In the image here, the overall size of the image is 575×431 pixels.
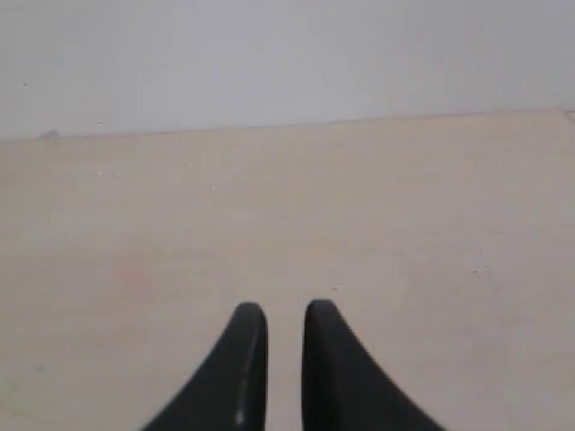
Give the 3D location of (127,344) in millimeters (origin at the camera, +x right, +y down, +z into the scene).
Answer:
(-106, 85, 404)

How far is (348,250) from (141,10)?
1.113ft

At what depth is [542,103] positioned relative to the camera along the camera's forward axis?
70.3 centimetres

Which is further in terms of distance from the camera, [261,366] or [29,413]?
[29,413]

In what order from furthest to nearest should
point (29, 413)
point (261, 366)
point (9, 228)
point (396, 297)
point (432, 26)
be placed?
point (432, 26) > point (9, 228) > point (396, 297) > point (29, 413) > point (261, 366)

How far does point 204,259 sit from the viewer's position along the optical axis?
480 mm

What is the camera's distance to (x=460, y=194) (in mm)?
554

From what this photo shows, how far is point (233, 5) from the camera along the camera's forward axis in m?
0.62

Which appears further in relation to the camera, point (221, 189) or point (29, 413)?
point (221, 189)

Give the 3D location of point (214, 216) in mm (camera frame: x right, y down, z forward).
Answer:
(-66, 0, 535)

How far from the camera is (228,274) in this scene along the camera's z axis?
1.523ft

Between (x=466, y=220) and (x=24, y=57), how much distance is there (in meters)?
0.48

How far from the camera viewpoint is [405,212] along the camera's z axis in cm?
53.1

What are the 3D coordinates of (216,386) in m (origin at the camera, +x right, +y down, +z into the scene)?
(-0.010, 0.024, 0.086)

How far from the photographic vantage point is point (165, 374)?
1.249 feet

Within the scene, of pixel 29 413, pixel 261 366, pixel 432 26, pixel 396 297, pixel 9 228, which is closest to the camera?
pixel 261 366

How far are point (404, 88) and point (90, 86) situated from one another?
353 mm

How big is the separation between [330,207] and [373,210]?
3.8 centimetres

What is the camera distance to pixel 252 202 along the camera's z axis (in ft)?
1.82

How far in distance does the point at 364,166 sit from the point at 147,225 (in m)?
0.23

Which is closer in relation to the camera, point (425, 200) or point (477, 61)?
point (425, 200)

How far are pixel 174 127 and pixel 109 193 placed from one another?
0.474 feet

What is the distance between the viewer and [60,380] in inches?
14.97
